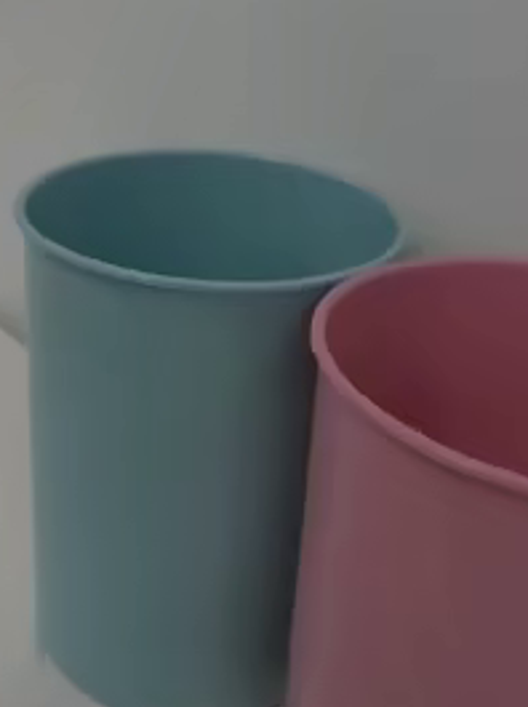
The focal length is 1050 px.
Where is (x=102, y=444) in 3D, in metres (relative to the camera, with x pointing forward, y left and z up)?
(0.420, 0.065, -0.036)

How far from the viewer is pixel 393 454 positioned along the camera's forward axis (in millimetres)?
304

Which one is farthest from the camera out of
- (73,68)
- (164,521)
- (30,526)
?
(73,68)

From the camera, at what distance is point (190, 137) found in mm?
594

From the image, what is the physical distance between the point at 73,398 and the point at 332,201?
6.41 inches

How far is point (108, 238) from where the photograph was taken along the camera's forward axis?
50.8 cm

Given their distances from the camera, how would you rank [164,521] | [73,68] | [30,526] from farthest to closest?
[73,68] → [30,526] → [164,521]

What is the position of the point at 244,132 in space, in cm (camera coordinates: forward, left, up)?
(56.1, 1.1, 11.9)

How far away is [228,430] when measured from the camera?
15.89 inches

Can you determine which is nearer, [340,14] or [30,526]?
[340,14]

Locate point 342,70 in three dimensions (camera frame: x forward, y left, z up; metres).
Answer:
(0.502, -0.037, 0.135)

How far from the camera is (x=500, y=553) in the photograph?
294 mm

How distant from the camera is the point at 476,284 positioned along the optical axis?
1.378ft

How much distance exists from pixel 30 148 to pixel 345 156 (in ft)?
0.97

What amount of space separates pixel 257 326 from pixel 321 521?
7.6 cm

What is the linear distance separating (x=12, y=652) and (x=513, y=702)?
0.28 m

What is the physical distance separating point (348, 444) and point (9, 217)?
0.51 metres

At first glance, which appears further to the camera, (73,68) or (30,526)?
(73,68)

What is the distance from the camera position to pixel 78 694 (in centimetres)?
49.0

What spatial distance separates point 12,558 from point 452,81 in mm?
337

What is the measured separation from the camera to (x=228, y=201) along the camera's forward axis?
523 millimetres

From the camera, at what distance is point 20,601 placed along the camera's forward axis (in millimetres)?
541
